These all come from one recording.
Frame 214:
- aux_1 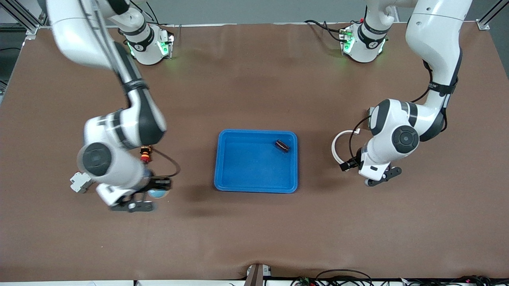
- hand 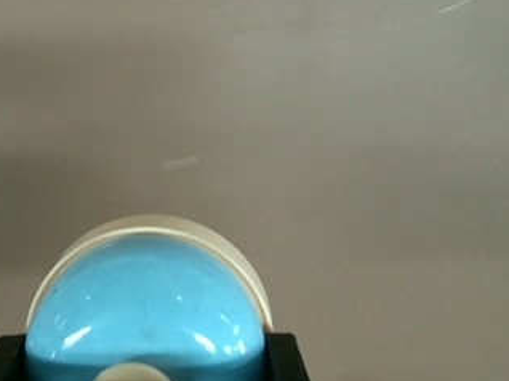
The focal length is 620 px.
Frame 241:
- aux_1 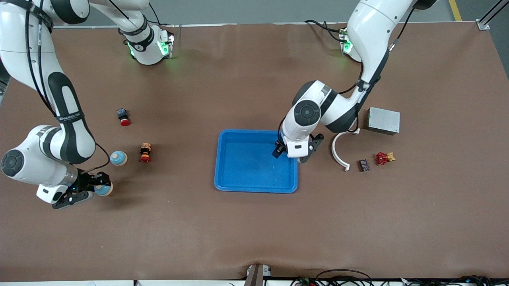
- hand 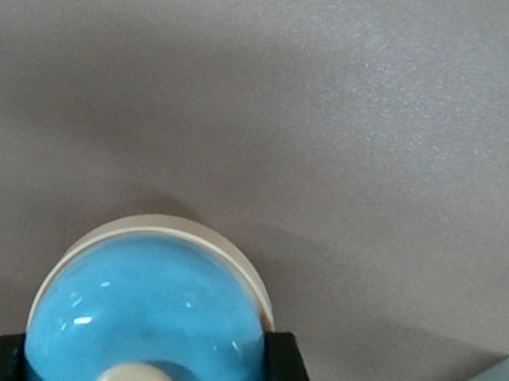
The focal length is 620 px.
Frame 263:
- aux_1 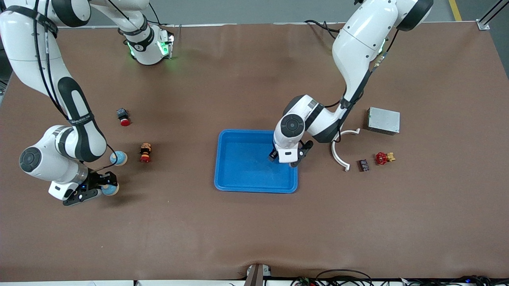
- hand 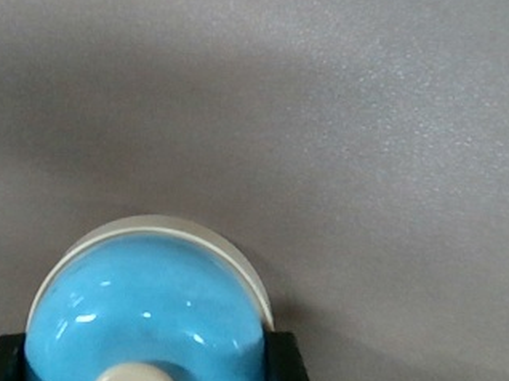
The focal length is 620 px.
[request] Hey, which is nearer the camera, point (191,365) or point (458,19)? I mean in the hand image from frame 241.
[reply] point (191,365)
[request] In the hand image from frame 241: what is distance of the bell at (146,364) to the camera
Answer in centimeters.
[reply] 12.9 centimetres
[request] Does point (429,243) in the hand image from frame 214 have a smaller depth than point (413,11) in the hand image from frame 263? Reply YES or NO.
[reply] NO
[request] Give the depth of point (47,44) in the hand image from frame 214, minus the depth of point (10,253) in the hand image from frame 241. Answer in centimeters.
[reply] 11.0 centimetres
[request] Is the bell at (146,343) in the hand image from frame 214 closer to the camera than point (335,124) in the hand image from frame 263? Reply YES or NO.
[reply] YES
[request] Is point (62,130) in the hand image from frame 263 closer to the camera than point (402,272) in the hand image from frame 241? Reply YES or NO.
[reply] YES
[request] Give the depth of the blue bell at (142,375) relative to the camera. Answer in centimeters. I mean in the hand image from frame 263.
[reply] 12.7 centimetres
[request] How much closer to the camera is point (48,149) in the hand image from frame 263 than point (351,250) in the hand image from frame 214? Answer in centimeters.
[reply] 19.9 centimetres
